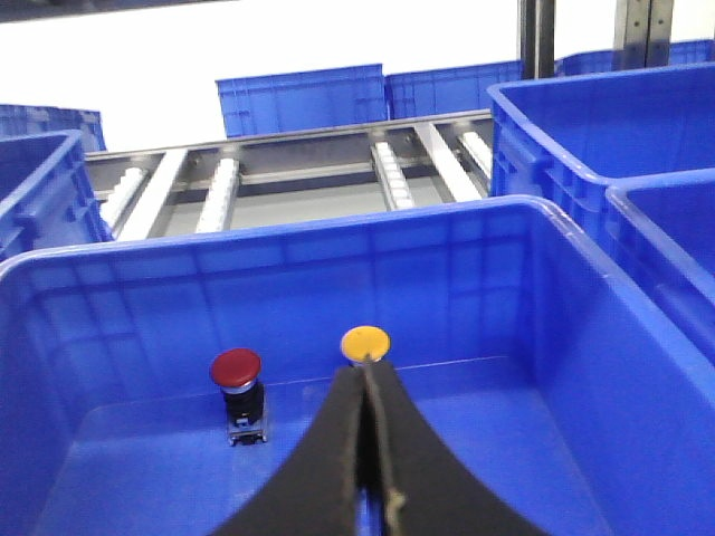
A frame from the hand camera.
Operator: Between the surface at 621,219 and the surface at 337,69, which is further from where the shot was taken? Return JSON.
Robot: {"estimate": "surface at 337,69"}
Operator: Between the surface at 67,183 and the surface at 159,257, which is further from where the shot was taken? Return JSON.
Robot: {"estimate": "surface at 67,183"}
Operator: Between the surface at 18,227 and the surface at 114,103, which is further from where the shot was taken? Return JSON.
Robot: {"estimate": "surface at 114,103"}
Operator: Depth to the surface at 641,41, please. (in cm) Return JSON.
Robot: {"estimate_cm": 125.7}
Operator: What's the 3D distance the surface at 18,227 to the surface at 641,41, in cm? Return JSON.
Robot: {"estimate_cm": 129.6}
